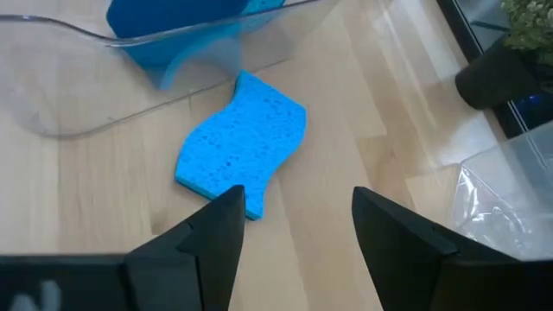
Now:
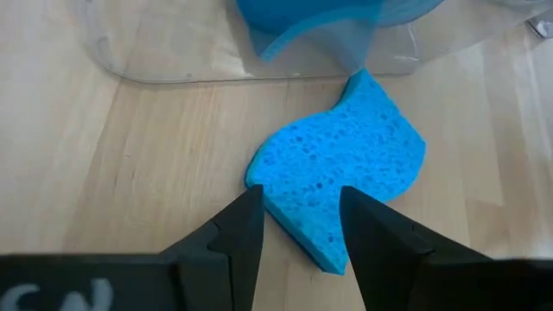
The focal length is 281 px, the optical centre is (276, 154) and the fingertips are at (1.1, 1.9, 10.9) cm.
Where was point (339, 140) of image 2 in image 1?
[235, 128]
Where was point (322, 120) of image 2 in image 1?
[219, 118]
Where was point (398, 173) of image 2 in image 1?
[288, 136]
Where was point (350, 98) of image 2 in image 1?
[237, 95]
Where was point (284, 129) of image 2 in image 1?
[192, 133]
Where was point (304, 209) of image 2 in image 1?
[221, 183]
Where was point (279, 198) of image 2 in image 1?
[201, 181]
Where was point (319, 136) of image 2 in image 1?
[219, 130]
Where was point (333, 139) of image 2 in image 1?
[230, 129]
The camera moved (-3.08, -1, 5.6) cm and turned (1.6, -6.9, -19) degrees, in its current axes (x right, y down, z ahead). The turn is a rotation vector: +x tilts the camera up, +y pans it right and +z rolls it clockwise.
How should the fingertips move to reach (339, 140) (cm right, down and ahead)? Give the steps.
In image 1: (235, 128)
Lens distortion: small
Without the rotation = (235, 128) rotated by (-1.6, 6.9, 19) degrees = (278, 130)
Disparity in x = 278 - 339 = -61 px
Pixels from centre = 278 - 276 = 2 px
Depth = (focal length * move right - pixels from centre * move ahead) / disparity = (281 * (-3.08) - 2 * 5.6) / (-61) = (-865.48 - 11.2) / (-61) = -876.68 / (-61) = 14.4 cm
Right of the camera = (x - centre x) * depth / focal length = (339 - 276) * 14.4 / 281 = 3.2 cm
Down from the camera = (y - centre y) * depth / focal length = (140 - 154) * 14.4 / 281 = -0.7 cm
From the fingertips = (right, down, depth) - fingertips = (3.2, -0.7, 14.4) - (1.1, 1.9, 10.9) = (2.1, -2.6, 3.5) cm
Between the fingers? no
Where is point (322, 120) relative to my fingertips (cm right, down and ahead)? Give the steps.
In image 1: (219, 118)
Lens distortion: small
Without the rotation = (219, 118) rotated by (-1.6, 6.9, 19) degrees = (266, 115)
Disparity in x = 266 - 322 = -56 px
Pixels from centre = 266 - 276 = -10 px
Depth = (focal length * move right - pixels from centre * move ahead) / disparity = (281 * (-3.08) - (-10) * 5.6) / (-56) = (-865.48 - (-56)) / (-56) = -809.48 / (-56) = 14.5 cm
Right of the camera = (x - centre x) * depth / focal length = (322 - 276) * 14.5 / 281 = 2.4 cm
Down from the camera = (y - centre y) * depth / focal length = (120 - 154) * 14.5 / 281 = -1.8 cm
From the fingertips = (right, down, depth) - fingertips = (2.4, -1.8, 14.5) - (1.1, 1.9, 10.9) = (1.3, -3.7, 3.6) cm
Between the fingers? no
